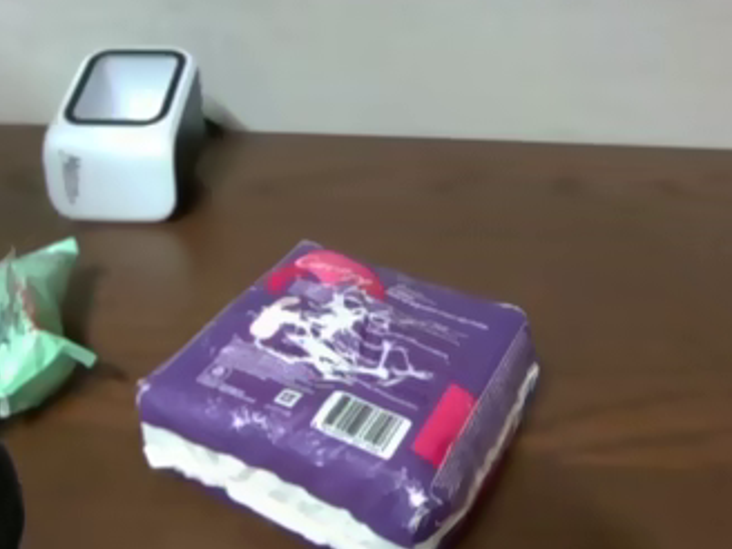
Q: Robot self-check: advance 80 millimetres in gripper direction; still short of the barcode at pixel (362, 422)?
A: Yep.
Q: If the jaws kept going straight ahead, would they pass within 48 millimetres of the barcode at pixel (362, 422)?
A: Nope.
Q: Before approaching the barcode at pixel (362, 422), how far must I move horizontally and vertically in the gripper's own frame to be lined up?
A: Left: 4 millimetres, down: 92 millimetres.
